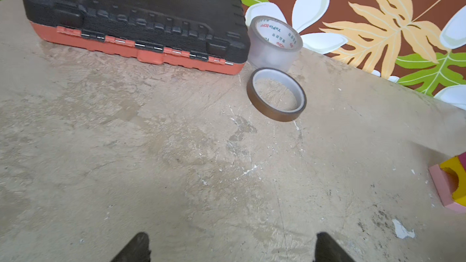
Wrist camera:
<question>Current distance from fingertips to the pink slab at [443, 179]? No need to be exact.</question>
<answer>15 inches</answer>
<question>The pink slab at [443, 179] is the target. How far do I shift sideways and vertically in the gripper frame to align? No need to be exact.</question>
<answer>right: 12 inches and down: 5 inches</answer>
